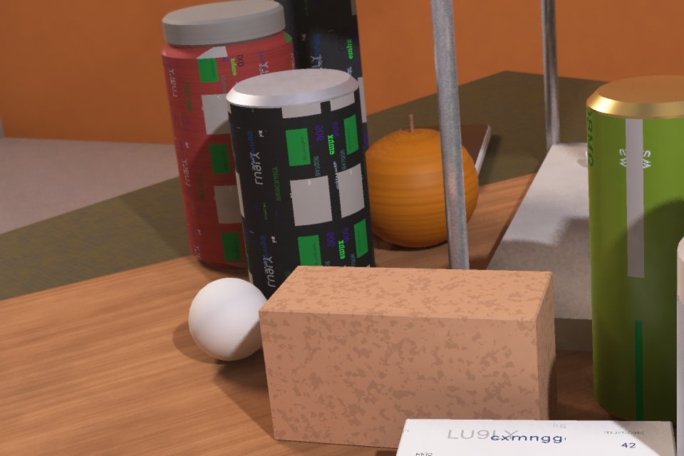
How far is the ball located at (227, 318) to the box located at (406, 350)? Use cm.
11.9

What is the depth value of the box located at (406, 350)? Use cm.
45.6

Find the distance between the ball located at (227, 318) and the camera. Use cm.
54.5

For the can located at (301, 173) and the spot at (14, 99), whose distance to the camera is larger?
spot at (14, 99)

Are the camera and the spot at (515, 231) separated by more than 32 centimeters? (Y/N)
Y

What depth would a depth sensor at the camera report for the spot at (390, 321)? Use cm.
45.4

